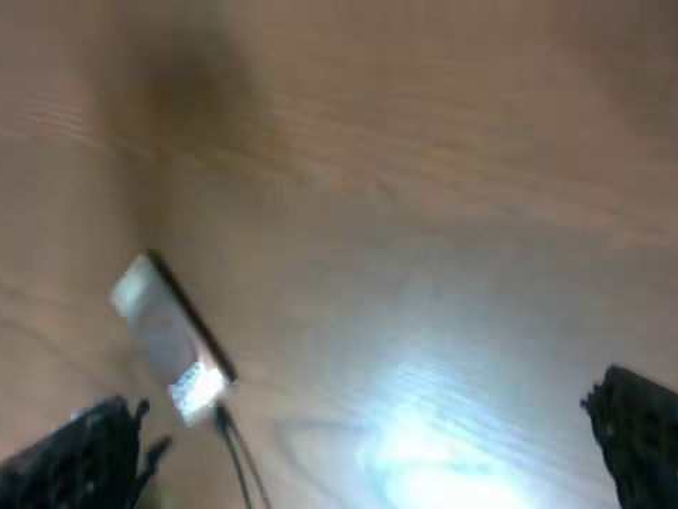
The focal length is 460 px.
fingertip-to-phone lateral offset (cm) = left: 16.0
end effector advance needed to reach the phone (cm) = 29.6
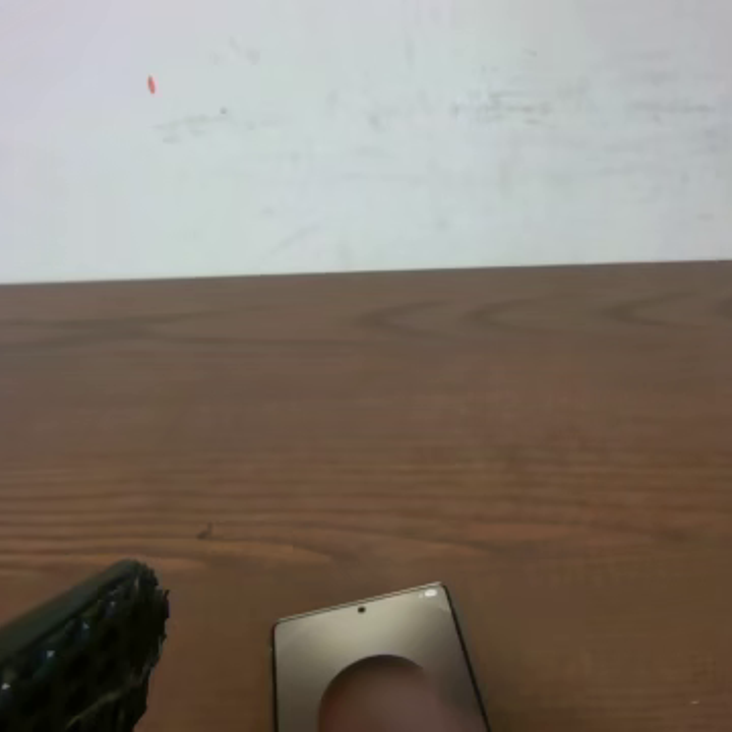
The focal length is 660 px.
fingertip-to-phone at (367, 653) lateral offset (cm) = left: 3.7
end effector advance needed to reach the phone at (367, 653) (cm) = 11.7
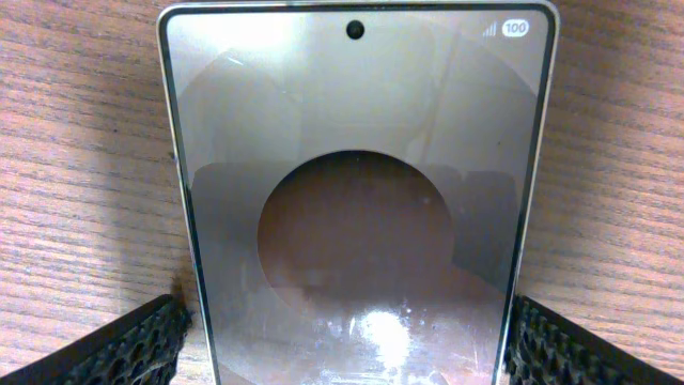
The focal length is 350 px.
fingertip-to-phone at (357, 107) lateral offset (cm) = right: 0.4
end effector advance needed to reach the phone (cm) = 0.6
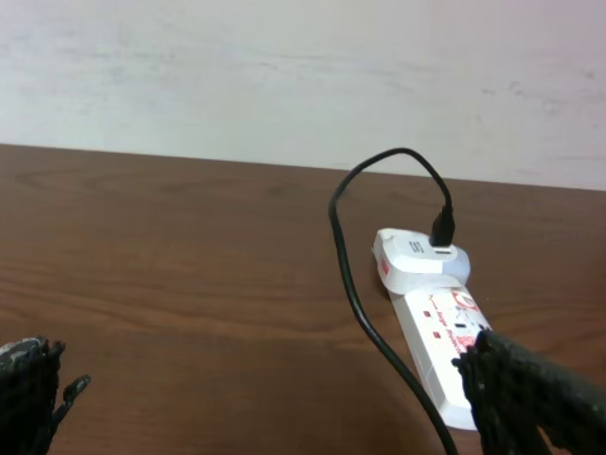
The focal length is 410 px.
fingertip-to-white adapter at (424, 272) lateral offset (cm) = right: 13.6
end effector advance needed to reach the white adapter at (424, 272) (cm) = 21.3
